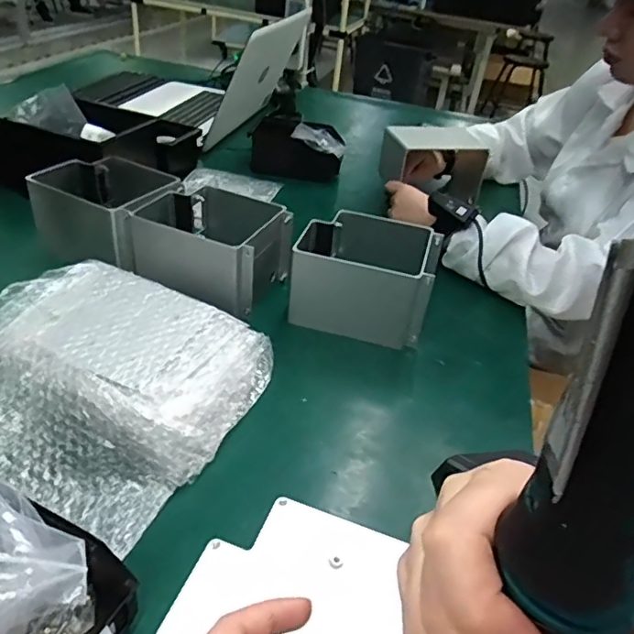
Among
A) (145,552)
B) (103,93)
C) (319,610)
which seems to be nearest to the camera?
(319,610)

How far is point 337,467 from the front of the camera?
51.1 centimetres

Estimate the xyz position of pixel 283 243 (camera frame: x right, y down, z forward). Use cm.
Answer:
(-4.4, -9.7, 72.8)

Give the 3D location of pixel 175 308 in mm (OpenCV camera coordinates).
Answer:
(-141, -9, 552)

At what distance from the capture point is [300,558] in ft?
1.065

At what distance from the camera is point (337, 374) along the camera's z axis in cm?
61.1

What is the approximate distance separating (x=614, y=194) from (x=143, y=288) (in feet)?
2.185

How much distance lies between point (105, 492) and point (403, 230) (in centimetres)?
46.1

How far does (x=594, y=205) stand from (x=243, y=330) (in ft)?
1.975

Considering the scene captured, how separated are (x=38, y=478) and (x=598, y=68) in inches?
35.08

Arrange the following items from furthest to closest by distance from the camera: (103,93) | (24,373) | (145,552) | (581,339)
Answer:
(103,93) > (581,339) > (24,373) > (145,552)

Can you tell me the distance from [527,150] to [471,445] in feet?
2.348

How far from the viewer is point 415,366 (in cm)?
63.7

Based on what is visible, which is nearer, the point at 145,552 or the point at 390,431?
the point at 145,552

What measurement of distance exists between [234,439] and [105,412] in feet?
0.395

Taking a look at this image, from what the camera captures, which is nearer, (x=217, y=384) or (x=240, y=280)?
(x=217, y=384)

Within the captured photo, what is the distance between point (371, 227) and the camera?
0.720 meters

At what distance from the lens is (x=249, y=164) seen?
103.7 centimetres

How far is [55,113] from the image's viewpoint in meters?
0.844

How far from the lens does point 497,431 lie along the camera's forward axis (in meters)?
0.568

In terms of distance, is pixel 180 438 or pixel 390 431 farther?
pixel 390 431

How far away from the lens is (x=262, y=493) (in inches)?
19.05

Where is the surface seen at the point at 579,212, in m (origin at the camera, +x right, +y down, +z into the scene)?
(0.409, -0.164, 0.866)
